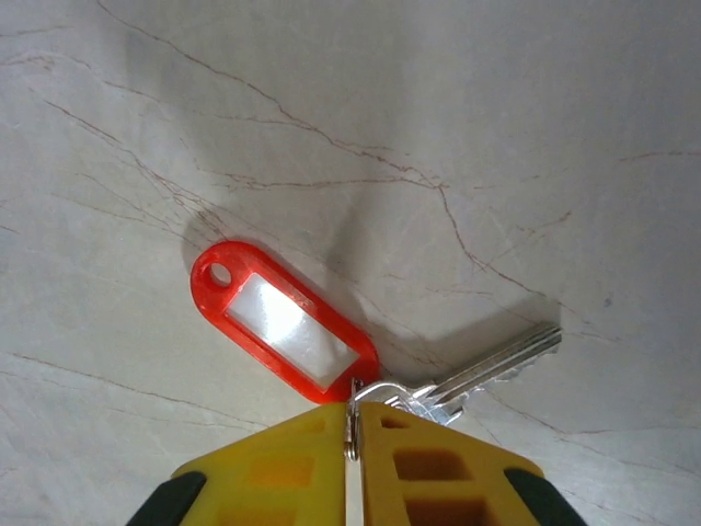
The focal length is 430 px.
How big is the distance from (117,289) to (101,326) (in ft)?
0.042

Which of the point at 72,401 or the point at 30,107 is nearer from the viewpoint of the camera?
the point at 30,107

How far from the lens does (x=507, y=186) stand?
0.263 ft

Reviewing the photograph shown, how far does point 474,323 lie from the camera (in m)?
0.091

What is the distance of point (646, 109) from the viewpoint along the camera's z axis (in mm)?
72

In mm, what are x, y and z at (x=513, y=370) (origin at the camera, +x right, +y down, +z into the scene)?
(36, 23, 93)

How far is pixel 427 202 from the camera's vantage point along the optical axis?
8.4 centimetres

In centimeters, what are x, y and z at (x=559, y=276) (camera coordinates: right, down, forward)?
(4.2, 0.2, 8.4)

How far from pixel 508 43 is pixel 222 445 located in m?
0.114

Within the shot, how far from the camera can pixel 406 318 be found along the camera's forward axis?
93 millimetres

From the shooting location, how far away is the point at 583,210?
0.260 feet

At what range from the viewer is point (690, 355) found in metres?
0.085

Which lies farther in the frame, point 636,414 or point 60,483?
point 60,483

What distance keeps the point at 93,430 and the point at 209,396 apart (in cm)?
4.2

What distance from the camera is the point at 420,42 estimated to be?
74 mm

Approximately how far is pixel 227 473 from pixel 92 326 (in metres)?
0.067

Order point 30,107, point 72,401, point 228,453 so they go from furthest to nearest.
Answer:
point 72,401 → point 30,107 → point 228,453

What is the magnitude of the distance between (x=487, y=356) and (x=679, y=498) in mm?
56

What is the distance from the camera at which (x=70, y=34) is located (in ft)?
0.277

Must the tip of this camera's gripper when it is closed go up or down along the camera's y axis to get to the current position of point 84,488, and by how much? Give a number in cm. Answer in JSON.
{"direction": "down", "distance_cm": 3.4}

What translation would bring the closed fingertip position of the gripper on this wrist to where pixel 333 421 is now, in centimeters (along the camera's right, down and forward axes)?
(-0.4, -0.6, -1.2)

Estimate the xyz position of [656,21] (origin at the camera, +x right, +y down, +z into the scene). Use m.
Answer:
(0.049, -0.039, 0.068)

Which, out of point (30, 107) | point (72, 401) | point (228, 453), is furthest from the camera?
point (72, 401)

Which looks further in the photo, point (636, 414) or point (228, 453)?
point (636, 414)

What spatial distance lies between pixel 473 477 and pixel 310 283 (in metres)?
0.049

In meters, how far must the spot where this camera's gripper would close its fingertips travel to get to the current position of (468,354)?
0.030

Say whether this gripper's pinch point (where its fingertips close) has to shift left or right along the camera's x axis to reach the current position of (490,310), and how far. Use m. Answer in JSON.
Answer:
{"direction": "right", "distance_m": 0.028}
